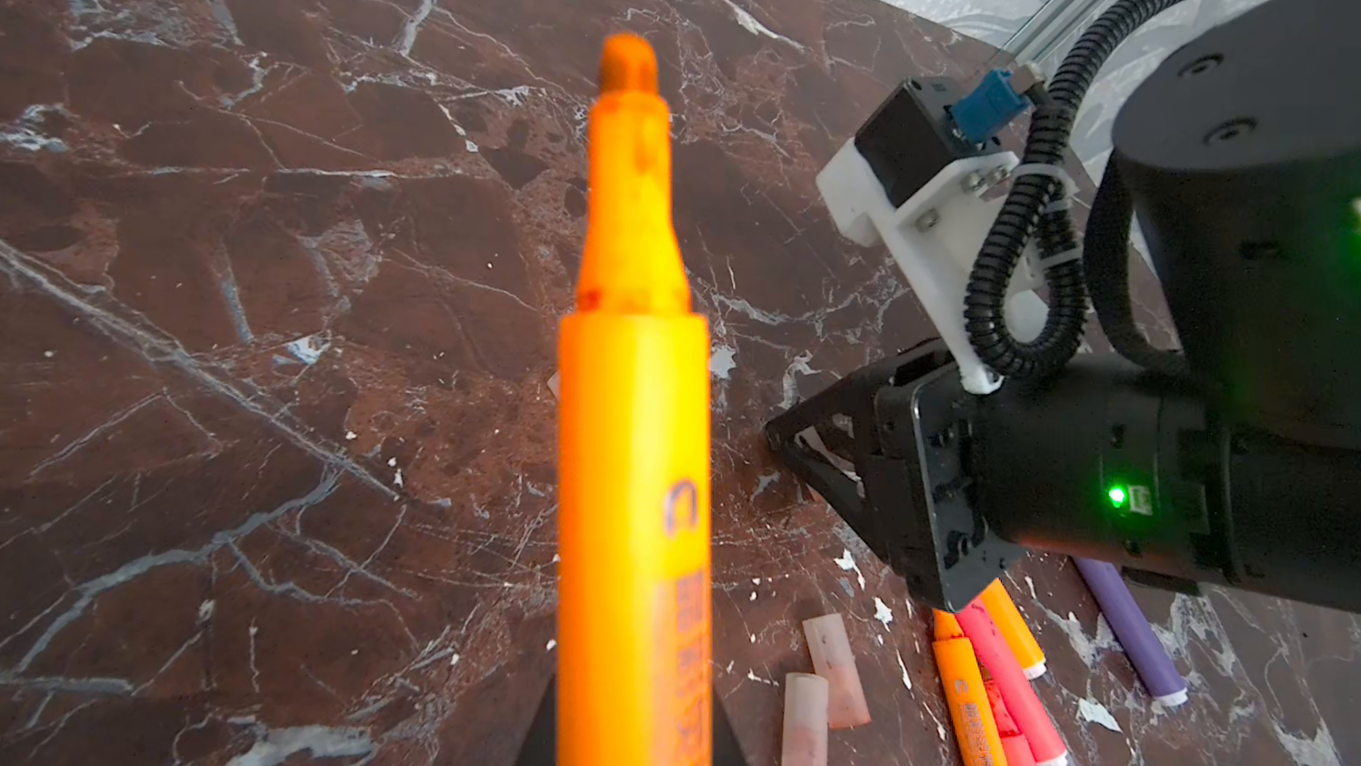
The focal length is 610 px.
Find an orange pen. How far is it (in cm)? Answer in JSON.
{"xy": [635, 338], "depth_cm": 6.0}
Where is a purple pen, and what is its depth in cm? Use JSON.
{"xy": [1144, 649], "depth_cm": 31.6}
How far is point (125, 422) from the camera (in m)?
0.177
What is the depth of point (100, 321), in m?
0.186
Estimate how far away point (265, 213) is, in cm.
22.5
